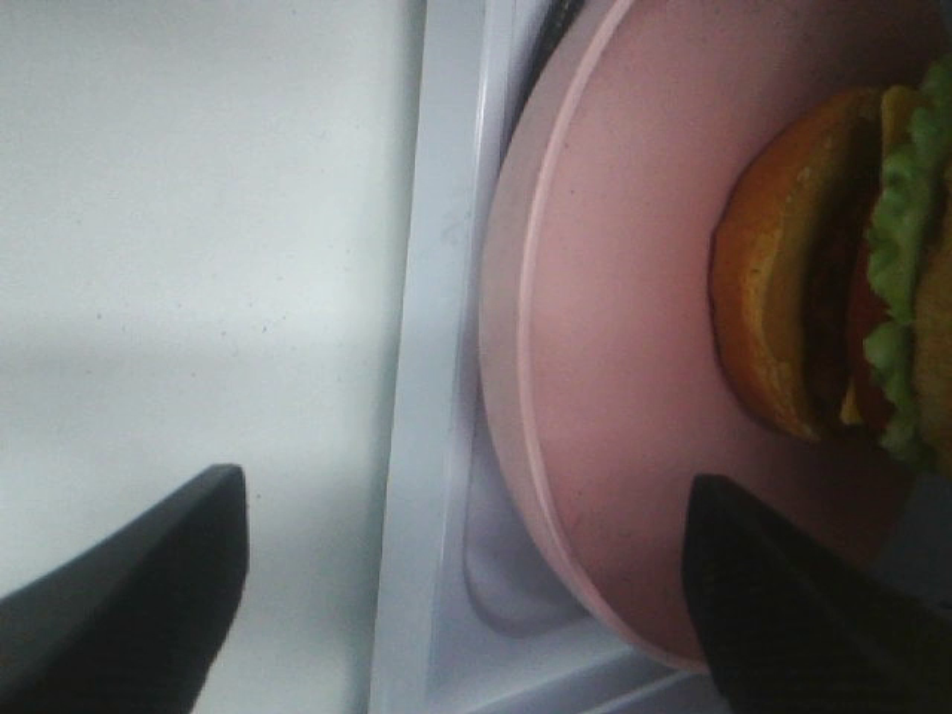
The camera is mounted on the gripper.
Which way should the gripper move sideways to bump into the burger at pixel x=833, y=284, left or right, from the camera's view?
Right.

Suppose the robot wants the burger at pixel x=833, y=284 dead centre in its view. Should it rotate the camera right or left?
Right.

